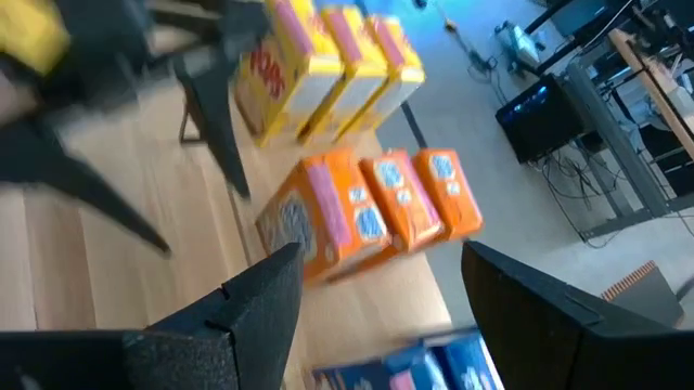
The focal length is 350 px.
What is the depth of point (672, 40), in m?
2.459
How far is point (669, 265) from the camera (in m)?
3.196
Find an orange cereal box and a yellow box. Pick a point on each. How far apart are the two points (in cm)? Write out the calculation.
Orange cereal box: at (410, 216), depth ≈ 24.7 cm
Yellow box: at (406, 70), depth ≈ 32.0 cm
Gap across the image ≈ 12.8 cm
Depth gap = 32.0 - 24.7 = 7.3 cm
Distance = √(gap across the image² + depth gap²) = √(12.8² + 7.3²) = 14.7 cm
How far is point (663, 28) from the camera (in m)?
2.521
